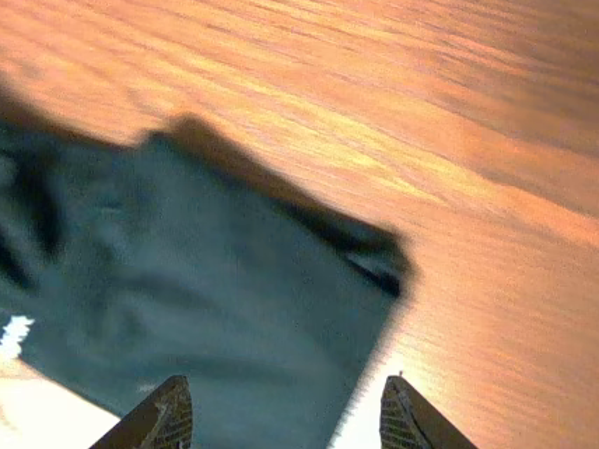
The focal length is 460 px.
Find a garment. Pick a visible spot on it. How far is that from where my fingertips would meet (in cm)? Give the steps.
Where the fingertips would meet: at (286, 412), depth ≈ 9.5 cm
Garment: at (161, 274), depth ≈ 28.4 cm
Forward = object depth - fingertip depth = 28.4 - 9.5 = 18.9 cm
Right of the fingertips ≈ -7.8 cm
Down from the fingertips ≈ -1.7 cm
Total distance = √(forward² + right² + down²) = √(18.9² + (-7.8)² + (-1.7)²) = 20.5 cm
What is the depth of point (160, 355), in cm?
29.4
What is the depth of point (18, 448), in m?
0.33
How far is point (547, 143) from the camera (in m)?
0.24
